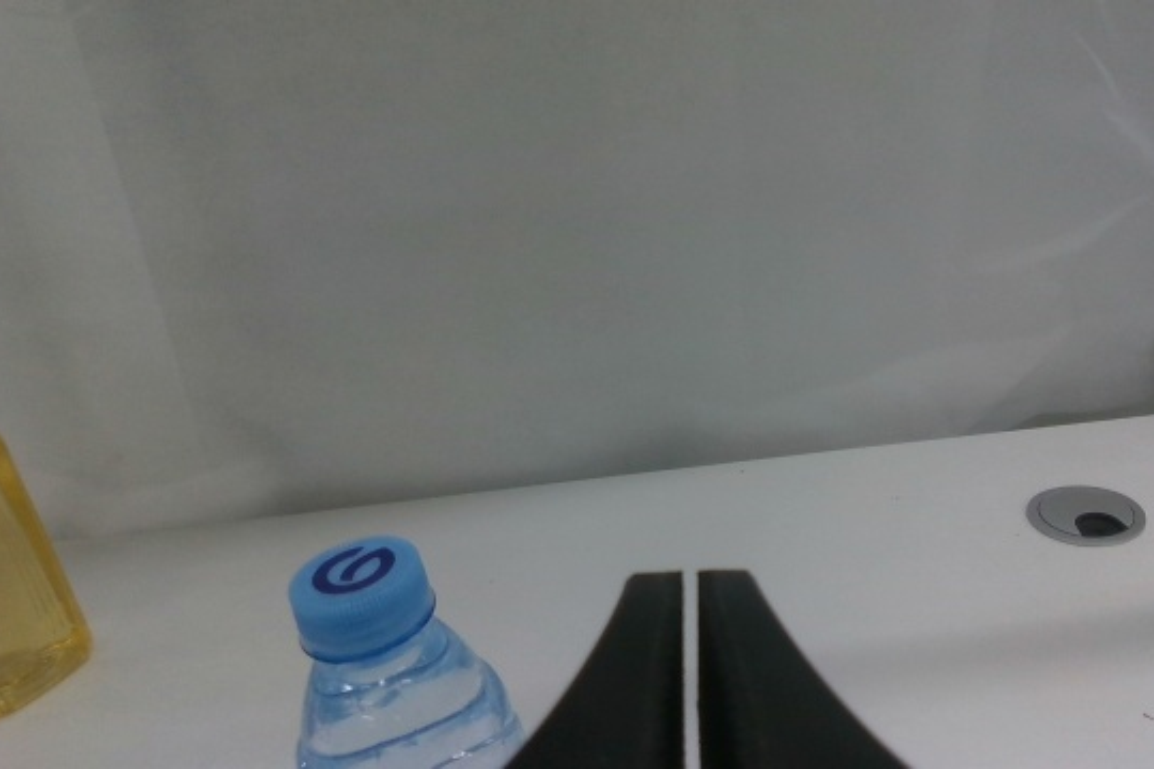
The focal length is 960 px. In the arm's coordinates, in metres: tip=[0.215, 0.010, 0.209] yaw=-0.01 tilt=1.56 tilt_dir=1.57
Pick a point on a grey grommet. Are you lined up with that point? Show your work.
Grey grommet: at (1088, 513)
Spot straight below the gripper: below the picture
Offset right in the picture ≈ 0.189 m
Offset up in the picture ≈ 0.339 m
Picture right, in the arm's axes = (cos(yaw), sin(yaw)) = (cos(-0.01), sin(-0.01)) = (1.000, -0.010)
Picture up, in the arm's axes = (-sin(yaw), cos(yaw)) = (0.010, 1.000)
Move = offset right × picture right + offset up × picture up = 0.189 × (1.000, -0.010) + 0.339 × (0.010, 1.000) = (0.192, 0.337) m
New position = tip + move = (0.215, 0.010) + (0.192, 0.337) = (0.407, 0.347) m
Distance to move = √(0.192² + 0.337²) = 0.388 m
Lined up (within 0.02 m)? 0.388 ≥ 0.02, so no
